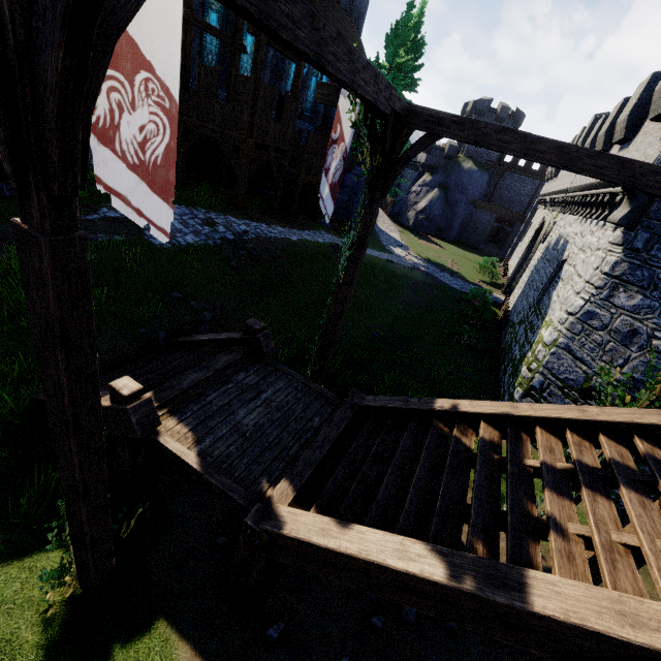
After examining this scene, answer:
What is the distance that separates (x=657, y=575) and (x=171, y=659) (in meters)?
5.21

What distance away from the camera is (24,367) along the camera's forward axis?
6.53 meters

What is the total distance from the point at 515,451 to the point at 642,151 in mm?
10490

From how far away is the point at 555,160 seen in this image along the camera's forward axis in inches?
206

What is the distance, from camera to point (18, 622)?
12.1 ft

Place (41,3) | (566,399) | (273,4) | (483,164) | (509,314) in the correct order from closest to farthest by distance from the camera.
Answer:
(41,3) → (273,4) → (566,399) → (509,314) → (483,164)

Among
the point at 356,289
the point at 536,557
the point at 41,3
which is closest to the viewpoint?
the point at 41,3

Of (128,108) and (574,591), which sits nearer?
(128,108)

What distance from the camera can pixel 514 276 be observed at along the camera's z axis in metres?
28.0

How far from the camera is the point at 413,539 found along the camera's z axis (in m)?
3.53

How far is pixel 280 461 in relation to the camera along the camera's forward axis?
523 cm

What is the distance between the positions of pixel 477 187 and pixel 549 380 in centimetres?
4241

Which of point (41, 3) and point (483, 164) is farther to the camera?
point (483, 164)

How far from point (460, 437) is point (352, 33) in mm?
37621

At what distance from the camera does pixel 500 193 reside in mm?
49625

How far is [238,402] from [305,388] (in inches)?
56.7

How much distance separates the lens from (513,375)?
13.1 m

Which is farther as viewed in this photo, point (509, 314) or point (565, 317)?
point (509, 314)

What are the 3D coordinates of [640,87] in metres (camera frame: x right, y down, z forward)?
(10.28, -8.06, 10.95)

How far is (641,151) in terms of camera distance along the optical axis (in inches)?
377

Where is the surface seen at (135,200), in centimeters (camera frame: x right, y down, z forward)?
(-174, -116, 296)

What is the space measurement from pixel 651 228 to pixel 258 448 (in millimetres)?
11291

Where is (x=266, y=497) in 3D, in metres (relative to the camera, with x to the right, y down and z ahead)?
(-0.90, 2.35, 4.66)
